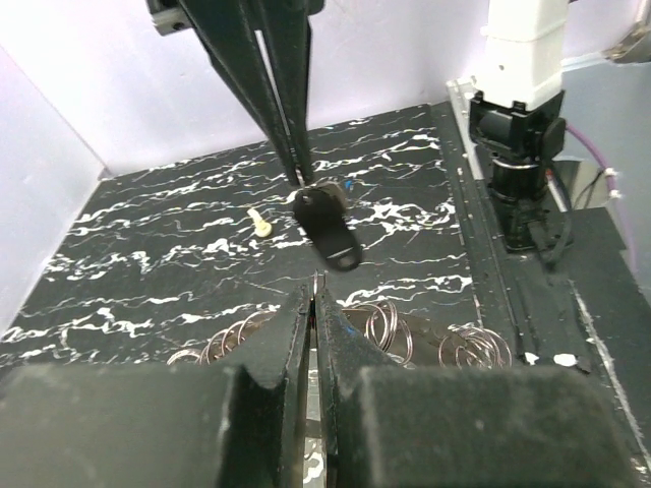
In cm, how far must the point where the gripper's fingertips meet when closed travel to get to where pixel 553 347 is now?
33.3

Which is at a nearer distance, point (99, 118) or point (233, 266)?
point (233, 266)

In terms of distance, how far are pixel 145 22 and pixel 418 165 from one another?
0.503 meters

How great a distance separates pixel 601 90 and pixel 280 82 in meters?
0.638

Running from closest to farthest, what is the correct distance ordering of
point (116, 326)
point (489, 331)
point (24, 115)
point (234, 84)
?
point (234, 84), point (489, 331), point (116, 326), point (24, 115)

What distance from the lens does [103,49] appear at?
27.14 inches

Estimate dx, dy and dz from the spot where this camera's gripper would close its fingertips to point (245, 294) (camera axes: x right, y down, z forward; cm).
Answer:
(-9.4, 4.4, 38.1)

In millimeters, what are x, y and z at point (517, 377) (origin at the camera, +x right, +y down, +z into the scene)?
(17, 11, 33)

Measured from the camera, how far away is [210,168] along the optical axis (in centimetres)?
76.4

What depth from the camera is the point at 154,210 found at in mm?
727

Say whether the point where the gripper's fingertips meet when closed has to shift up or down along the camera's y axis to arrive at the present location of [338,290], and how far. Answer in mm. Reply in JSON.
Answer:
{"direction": "down", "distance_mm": 35}

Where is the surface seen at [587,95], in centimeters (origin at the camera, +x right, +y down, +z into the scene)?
(40.3, -22.8, 58.9)

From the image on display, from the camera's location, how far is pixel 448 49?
65.8 cm

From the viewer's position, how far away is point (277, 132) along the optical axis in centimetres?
16.4

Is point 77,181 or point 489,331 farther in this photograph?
point 77,181

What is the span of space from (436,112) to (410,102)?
57 mm

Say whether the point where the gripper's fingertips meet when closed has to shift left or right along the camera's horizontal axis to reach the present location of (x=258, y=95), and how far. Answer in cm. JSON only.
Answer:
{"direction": "left", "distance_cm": 2.1}

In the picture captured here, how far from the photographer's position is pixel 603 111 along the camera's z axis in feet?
1.826

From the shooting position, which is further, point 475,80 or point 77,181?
point 77,181

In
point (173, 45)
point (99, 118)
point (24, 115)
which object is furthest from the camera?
point (99, 118)

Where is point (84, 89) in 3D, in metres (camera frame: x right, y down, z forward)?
(-0.445, -0.300, 0.751)

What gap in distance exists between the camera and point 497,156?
0.453 metres

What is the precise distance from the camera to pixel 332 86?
2.352ft

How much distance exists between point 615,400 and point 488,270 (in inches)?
6.60

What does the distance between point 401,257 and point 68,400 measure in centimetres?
47.8

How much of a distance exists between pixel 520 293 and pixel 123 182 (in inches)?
30.31

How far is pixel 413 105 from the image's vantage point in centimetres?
72.2
